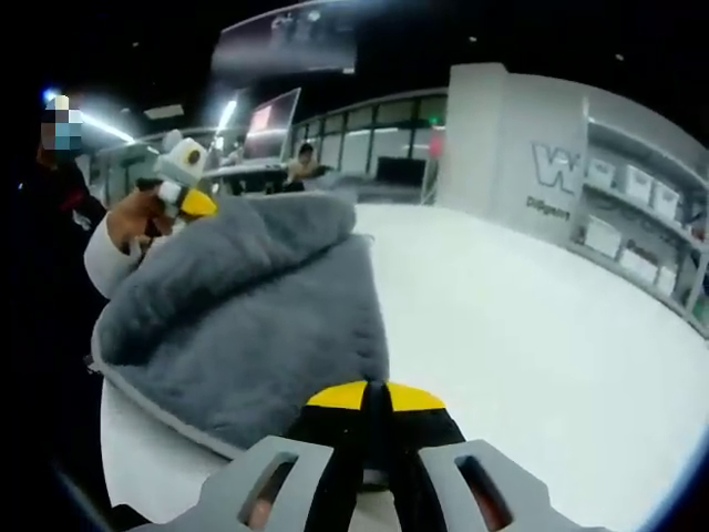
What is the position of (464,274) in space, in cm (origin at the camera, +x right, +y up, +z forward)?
(14.4, 0.0, 33.2)

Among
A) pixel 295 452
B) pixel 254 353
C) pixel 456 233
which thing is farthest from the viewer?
pixel 456 233

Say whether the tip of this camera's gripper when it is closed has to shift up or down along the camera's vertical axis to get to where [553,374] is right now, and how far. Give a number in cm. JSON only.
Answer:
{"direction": "down", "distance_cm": 3.3}

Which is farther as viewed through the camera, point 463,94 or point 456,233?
point 463,94

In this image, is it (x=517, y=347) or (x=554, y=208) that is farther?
(x=554, y=208)

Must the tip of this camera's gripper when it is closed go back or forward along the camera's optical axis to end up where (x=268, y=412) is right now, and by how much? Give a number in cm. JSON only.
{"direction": "back", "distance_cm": 2.9}

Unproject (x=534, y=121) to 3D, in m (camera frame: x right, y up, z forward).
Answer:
(1.925, 1.781, 1.767)

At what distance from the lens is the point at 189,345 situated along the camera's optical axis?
11.8cm

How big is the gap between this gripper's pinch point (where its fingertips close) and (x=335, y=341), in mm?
43

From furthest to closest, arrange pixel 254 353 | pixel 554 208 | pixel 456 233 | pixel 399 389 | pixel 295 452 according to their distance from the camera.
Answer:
pixel 554 208
pixel 456 233
pixel 254 353
pixel 399 389
pixel 295 452

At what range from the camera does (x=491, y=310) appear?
0.787 feet

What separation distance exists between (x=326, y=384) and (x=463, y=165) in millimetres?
3042

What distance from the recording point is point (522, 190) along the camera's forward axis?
217.0cm

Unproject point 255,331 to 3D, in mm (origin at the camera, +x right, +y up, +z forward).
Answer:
(-79, -40, 146)

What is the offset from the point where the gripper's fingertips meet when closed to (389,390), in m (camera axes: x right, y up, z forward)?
(-0.002, 0.002, -0.030)

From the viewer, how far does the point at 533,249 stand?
1.942ft

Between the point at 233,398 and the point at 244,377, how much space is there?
0.054 ft

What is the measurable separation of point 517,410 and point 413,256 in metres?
0.289

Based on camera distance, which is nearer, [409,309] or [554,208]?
[409,309]

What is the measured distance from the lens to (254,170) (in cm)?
52.5

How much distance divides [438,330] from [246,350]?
157mm

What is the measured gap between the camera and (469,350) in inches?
6.98

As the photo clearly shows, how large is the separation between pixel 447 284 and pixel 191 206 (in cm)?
32.5

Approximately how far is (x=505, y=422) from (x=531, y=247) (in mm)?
679

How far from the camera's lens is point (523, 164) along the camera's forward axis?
2.065 metres

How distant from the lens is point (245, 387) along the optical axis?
10.9cm

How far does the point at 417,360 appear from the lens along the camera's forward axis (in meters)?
0.165
